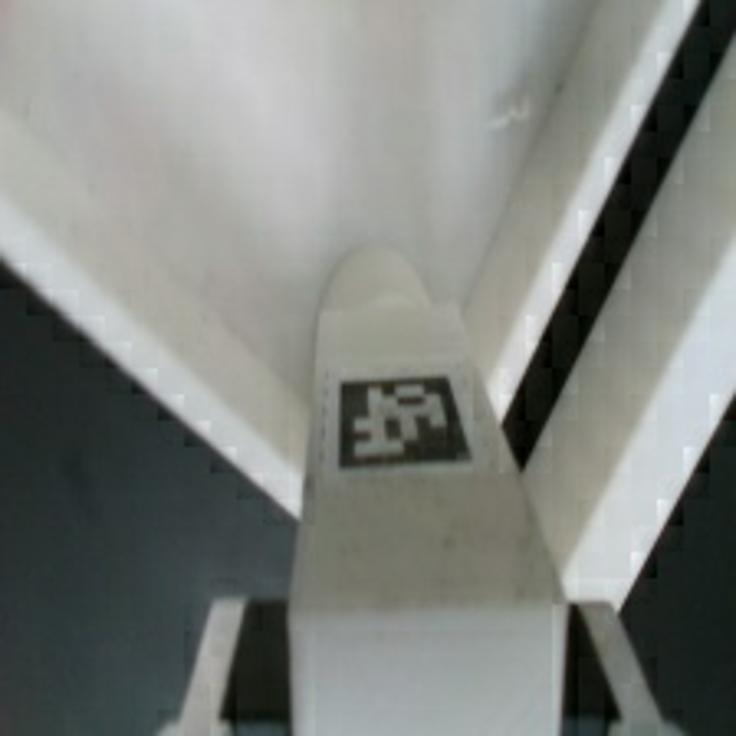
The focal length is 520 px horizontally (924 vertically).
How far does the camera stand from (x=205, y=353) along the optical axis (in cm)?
13.1

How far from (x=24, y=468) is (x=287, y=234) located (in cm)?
8.3

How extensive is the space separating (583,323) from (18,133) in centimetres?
15.7

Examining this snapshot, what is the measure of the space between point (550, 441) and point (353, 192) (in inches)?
2.92

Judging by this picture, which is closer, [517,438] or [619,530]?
[619,530]

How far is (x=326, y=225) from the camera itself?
0.14 meters

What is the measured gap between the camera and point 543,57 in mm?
140

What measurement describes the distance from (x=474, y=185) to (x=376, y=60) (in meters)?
0.03

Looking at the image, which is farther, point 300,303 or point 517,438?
point 517,438

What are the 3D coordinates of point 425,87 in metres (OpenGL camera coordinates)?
(0.014, 0.041, -0.138)

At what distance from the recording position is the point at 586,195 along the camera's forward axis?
0.436 feet

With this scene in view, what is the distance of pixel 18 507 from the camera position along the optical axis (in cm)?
14.9

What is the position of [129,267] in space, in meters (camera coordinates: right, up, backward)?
(-0.060, 0.013, -0.128)

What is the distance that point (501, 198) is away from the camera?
14.7cm

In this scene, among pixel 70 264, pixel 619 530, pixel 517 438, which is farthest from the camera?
pixel 517 438

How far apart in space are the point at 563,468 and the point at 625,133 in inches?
2.14

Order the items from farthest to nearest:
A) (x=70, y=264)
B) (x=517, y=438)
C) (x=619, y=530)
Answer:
(x=517, y=438), (x=619, y=530), (x=70, y=264)

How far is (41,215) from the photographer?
11.5 centimetres

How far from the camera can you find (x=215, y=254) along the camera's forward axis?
13.9cm

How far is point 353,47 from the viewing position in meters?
0.13

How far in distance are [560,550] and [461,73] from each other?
7.8 centimetres

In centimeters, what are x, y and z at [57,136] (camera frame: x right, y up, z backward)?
(-7.8, 3.1, -12.8)
